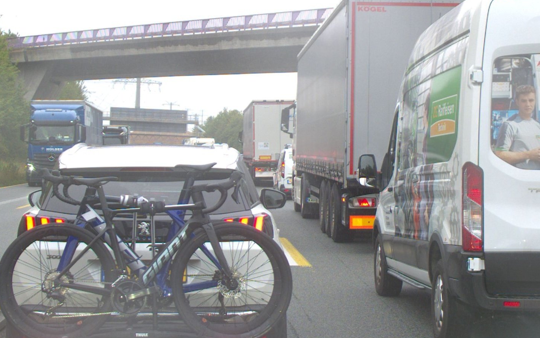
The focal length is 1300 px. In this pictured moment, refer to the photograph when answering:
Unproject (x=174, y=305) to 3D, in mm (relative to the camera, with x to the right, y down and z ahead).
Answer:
(-530, 754, 7188)

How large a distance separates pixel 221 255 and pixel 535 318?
274 centimetres

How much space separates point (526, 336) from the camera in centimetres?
896

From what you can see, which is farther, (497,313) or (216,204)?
(497,313)

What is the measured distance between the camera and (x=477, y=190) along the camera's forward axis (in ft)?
30.0

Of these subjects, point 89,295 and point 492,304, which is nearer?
point 89,295

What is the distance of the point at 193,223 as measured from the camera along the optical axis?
23.8 ft

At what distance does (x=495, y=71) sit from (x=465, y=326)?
1.79m

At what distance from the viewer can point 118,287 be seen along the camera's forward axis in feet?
23.3

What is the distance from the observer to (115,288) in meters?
7.38

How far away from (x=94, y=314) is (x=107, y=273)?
0.26m

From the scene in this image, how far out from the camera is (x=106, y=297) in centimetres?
713

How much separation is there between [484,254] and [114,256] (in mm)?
2968

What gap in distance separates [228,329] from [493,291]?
8.57 feet

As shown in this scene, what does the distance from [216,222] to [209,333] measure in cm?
61

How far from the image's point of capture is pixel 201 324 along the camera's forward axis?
7.12 meters

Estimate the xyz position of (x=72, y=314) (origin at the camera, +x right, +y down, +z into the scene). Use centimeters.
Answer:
(-110, 80, 721)

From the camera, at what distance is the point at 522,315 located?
898 cm

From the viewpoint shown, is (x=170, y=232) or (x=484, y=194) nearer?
(x=170, y=232)

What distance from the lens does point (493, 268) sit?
9.03 metres

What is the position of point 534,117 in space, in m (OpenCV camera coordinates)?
(1.84, -0.36, 9.06)
